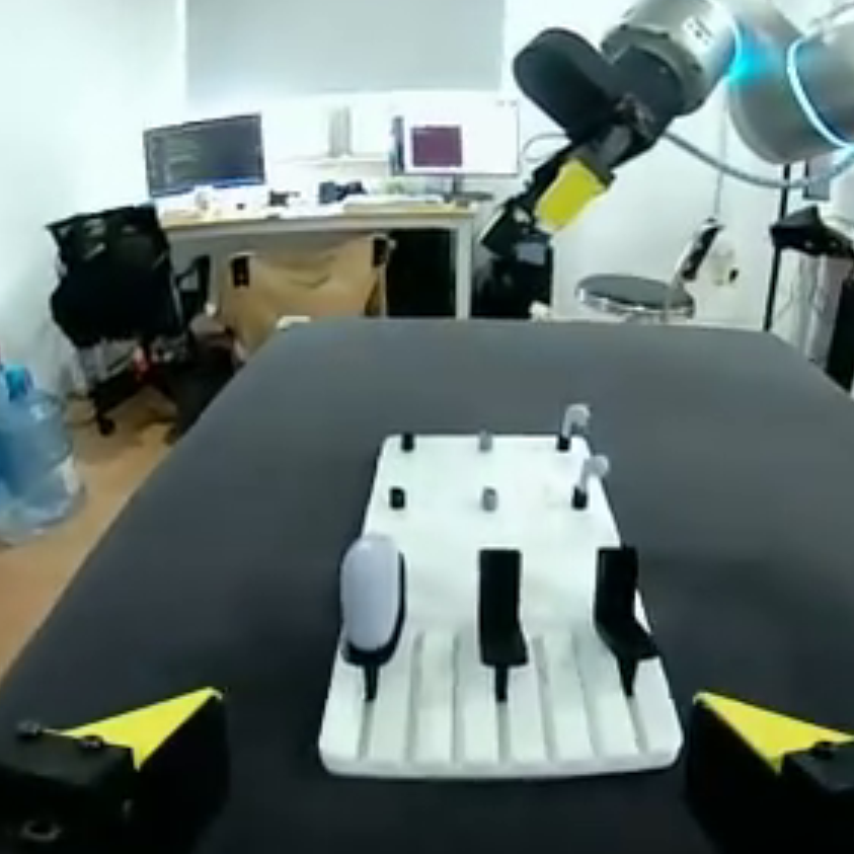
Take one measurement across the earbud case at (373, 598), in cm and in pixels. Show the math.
Actual span ≈ 5.9 cm
Endpoints: (373, 533), (373, 664)
Span in pixels = 664 − 533 = 131 px
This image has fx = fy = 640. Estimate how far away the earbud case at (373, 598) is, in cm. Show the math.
Depth = focal length × actual span / span in pixels = 640 × 5.9 / 131 = 28.8 cm
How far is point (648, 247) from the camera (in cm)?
288.1
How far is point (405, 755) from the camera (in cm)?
24.8
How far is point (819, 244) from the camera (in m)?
1.988
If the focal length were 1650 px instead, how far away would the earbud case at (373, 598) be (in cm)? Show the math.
Depth = focal length × actual span / span in pixels = 1650 × 5.9 / 131 = 74.3 cm
